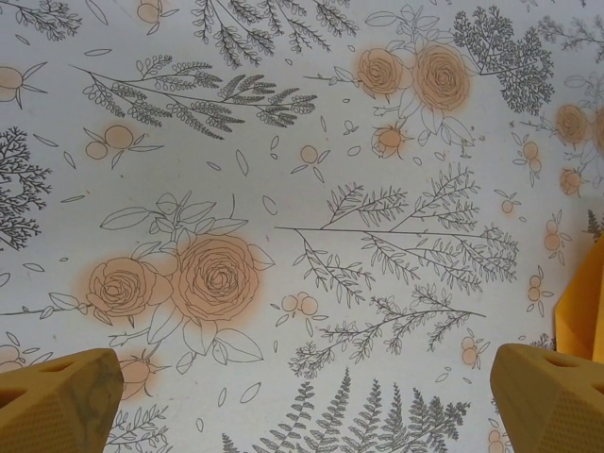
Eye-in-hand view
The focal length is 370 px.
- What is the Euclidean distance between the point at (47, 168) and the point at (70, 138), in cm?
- 1.6 centimetres
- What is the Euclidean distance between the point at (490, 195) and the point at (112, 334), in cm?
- 22.0 centimetres
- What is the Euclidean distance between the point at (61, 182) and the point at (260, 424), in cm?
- 14.3 centimetres
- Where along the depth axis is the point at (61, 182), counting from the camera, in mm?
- 158 millimetres
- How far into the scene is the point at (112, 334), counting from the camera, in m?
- 0.162 metres
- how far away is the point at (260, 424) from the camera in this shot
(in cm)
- 17.9 centimetres
